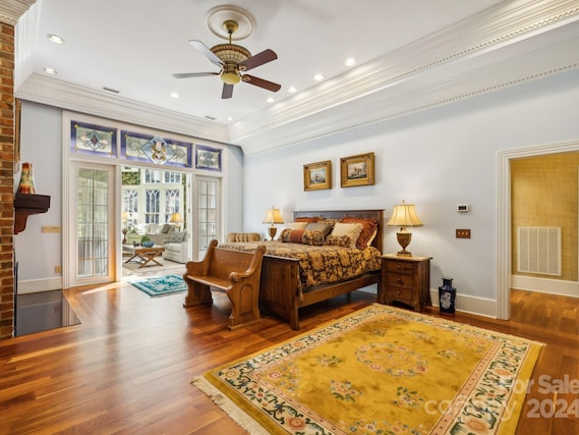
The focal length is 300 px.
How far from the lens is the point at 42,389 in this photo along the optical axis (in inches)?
76.4

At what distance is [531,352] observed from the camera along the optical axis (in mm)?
2620

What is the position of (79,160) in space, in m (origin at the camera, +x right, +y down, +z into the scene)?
(-3.47, -0.94, 4.81)

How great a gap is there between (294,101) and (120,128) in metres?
3.16

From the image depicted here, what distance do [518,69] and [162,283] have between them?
572 centimetres

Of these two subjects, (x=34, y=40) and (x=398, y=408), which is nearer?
(x=398, y=408)

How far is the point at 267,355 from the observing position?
2.50 metres

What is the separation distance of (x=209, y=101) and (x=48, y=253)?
11.6 ft

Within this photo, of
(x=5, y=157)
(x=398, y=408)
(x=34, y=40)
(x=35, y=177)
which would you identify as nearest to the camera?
(x=398, y=408)

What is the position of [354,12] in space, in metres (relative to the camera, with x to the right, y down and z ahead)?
(0.63, -2.01, 2.96)

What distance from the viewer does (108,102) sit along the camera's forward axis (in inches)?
193

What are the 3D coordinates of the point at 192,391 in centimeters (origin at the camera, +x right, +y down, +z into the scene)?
(-65, 116, 197)

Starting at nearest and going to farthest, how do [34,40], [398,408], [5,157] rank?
[398,408] < [5,157] < [34,40]

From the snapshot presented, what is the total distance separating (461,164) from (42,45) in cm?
532

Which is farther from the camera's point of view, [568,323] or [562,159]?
[562,159]

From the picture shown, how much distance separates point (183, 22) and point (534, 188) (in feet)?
18.5

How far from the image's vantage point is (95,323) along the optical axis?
3.17 meters

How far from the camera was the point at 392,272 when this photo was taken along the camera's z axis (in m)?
4.03

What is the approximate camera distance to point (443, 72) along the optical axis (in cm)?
365

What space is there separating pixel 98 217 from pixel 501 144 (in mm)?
6100

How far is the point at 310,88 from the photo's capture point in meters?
4.68

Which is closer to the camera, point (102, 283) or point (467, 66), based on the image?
point (467, 66)

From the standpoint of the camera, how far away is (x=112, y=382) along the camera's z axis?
205cm
